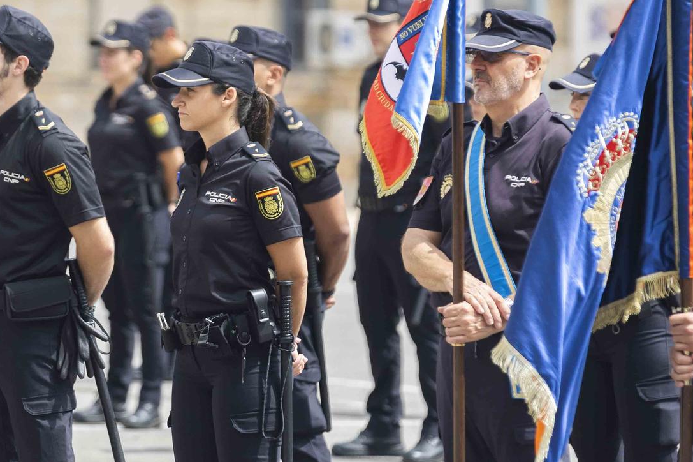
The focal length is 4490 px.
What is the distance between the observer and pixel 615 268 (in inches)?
511

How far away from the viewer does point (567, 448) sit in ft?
41.8

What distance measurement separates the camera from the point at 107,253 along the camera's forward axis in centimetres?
1511

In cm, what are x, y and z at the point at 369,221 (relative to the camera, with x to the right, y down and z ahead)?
(12, -5, 2331)

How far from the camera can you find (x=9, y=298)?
14.7 m

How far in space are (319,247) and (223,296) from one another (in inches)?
174

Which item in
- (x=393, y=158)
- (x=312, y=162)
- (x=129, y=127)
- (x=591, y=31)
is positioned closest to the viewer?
(x=393, y=158)

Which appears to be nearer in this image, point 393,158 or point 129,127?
point 393,158

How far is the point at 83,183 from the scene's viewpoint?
14.9 m

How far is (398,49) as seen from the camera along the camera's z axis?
43.6 feet

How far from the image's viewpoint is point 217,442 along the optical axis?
14242 mm

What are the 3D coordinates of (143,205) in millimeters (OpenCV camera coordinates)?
(-1145, -142, 25357)

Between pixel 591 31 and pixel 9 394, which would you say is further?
pixel 591 31

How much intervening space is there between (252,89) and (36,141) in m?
0.74

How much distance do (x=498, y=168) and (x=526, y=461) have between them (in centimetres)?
98

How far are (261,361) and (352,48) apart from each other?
159 feet

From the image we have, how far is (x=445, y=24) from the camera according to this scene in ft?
41.9

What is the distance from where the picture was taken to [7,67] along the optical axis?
1501 centimetres

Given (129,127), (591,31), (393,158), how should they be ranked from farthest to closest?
(591,31), (129,127), (393,158)

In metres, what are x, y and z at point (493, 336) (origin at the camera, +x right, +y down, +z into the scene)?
(0.43, 0.31, 13.11)

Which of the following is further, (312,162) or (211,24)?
(211,24)

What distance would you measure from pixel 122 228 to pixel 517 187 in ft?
39.5

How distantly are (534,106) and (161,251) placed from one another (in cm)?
1240
